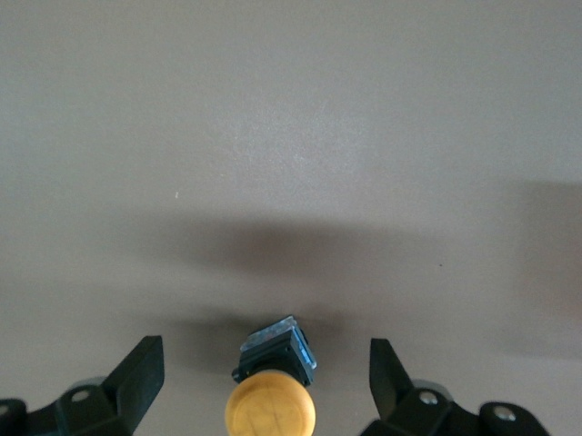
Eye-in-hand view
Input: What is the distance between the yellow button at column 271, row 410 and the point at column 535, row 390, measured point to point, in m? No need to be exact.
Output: About 0.19 meters.
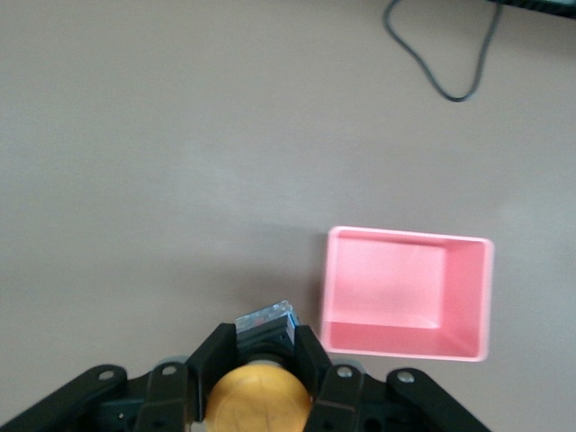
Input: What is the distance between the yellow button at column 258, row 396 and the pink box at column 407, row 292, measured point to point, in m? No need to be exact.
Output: About 0.29 meters.
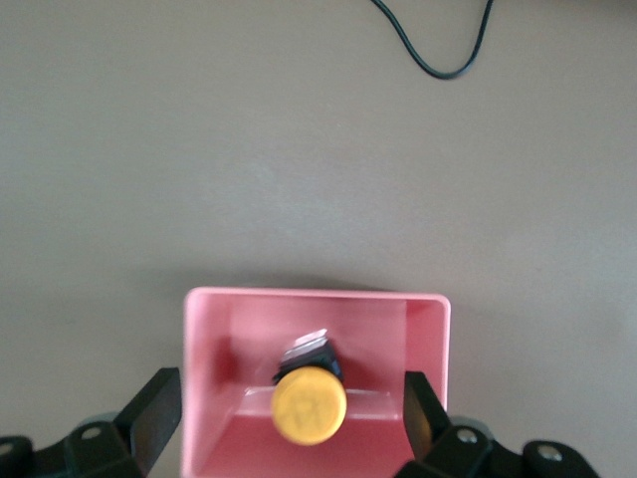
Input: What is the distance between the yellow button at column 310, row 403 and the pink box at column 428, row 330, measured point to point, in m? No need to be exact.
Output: About 0.09 meters.
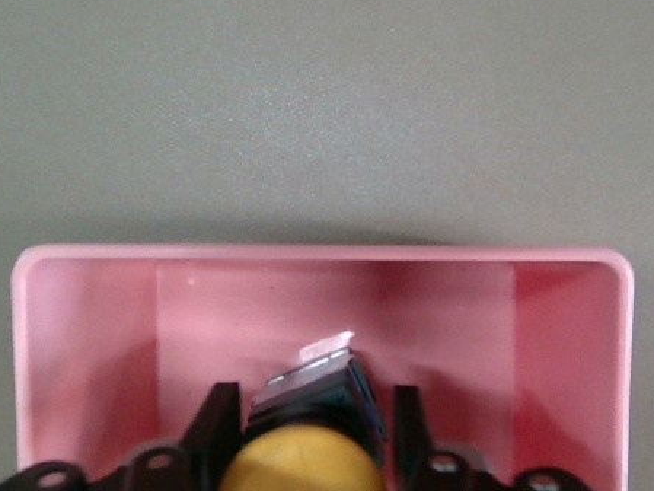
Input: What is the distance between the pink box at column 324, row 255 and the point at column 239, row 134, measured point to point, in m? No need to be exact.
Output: About 0.08 meters.
